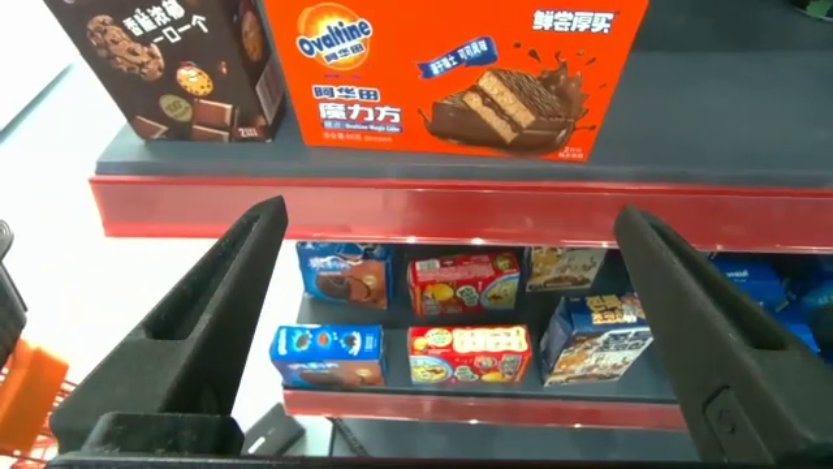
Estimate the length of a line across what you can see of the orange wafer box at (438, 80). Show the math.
Real span ≈ 15.7 cm
Edges: (286, 80), (617, 80)
Span in pixels = 617 - 286 = 331 px
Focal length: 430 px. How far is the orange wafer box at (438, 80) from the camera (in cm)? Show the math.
Depth = focal length * real span / span in pixels = 430 * 15.7 / 331 = 20.4 cm
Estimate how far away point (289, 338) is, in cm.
48.2
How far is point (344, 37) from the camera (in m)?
0.19
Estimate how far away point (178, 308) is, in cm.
8.5
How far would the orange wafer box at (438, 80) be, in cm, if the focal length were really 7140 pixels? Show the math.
Depth = focal length * real span / span in pixels = 7140 * 15.7 / 331 = 338.7 cm
